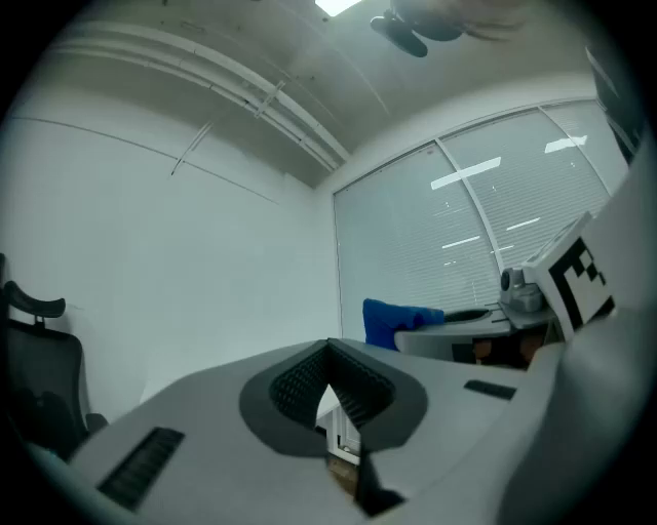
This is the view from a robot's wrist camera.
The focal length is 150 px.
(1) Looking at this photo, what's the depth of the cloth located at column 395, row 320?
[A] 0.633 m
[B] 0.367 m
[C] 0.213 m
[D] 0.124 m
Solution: D
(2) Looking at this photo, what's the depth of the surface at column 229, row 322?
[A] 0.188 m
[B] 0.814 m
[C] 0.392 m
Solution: B
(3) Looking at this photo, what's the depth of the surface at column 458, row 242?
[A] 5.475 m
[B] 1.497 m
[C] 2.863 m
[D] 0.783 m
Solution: D
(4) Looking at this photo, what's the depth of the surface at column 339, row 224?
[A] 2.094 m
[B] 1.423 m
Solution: B
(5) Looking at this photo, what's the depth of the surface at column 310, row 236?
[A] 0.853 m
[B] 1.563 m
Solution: B
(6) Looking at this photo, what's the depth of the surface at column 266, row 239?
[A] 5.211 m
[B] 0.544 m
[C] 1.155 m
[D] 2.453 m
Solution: C
